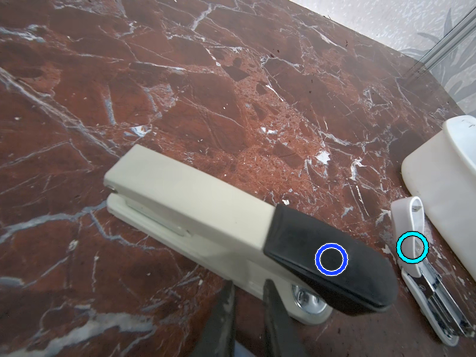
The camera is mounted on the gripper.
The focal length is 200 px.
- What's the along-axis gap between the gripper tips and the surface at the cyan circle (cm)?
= 5.7
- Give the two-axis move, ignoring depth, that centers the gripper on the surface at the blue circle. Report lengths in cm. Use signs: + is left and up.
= (-3.7, 1.8)
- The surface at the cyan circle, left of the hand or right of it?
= right
